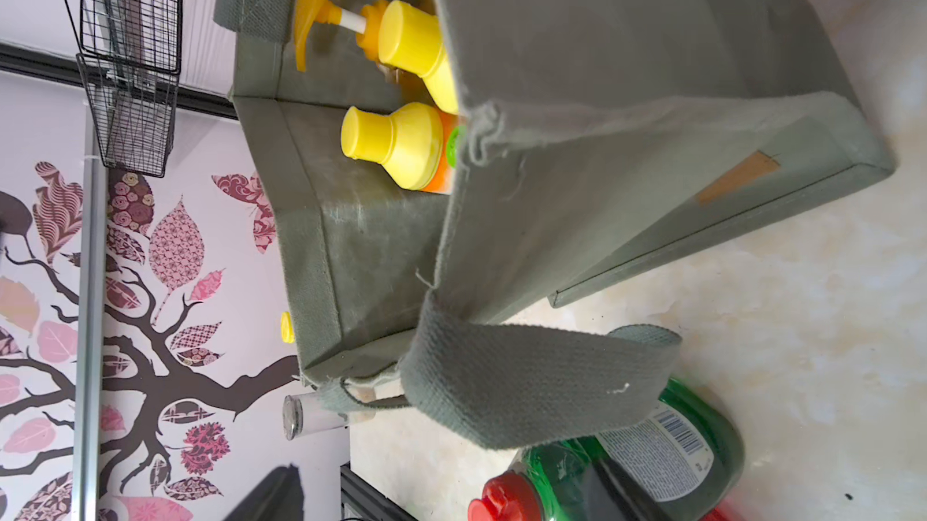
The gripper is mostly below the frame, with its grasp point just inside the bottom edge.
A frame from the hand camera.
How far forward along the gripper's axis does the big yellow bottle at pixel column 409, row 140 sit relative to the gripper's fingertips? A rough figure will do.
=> Estimated 20 cm.
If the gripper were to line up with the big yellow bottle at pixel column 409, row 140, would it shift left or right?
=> I'd say left.
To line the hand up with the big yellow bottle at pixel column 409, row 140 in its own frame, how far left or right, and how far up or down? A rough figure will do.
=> Shift 2 cm left and 4 cm up.
